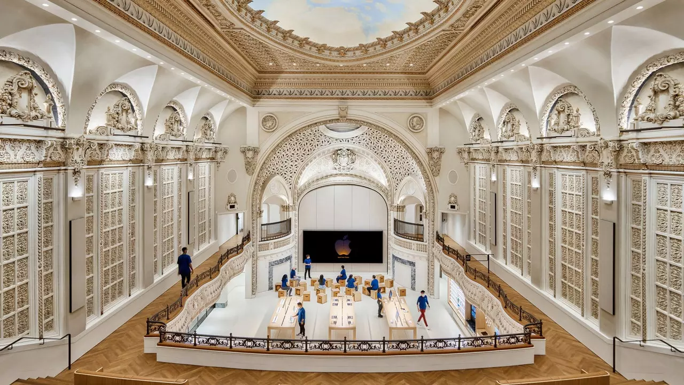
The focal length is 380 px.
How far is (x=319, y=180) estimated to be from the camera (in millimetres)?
20266

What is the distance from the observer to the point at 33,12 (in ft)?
16.0

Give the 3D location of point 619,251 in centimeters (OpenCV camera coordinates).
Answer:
(486, 104, 665)

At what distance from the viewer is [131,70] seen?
731cm

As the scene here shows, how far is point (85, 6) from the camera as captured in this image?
5145mm

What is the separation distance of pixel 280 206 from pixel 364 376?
42.1ft

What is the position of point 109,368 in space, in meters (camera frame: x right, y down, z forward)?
(-4.07, 3.08, 6.62)

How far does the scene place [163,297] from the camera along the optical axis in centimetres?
1002

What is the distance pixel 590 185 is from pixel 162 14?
346 inches

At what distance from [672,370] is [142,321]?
32.4ft

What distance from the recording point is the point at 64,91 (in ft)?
20.6

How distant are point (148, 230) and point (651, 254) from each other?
10.4 meters

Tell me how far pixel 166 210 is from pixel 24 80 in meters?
5.49

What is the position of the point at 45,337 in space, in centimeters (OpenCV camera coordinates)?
(-489, 239, 625)

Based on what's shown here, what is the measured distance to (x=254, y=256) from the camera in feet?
50.4

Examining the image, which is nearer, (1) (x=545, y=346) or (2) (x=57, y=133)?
(2) (x=57, y=133)

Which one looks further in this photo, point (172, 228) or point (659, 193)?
point (172, 228)

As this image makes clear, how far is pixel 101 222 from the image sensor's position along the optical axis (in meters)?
7.73

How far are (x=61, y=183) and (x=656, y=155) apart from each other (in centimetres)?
973

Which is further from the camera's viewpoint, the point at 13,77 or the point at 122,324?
the point at 122,324

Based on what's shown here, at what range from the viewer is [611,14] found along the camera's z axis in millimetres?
4945

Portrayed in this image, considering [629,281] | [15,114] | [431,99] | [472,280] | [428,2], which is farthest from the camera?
[431,99]

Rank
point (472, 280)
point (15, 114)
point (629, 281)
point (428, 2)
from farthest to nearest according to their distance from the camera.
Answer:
1. point (472, 280)
2. point (428, 2)
3. point (629, 281)
4. point (15, 114)
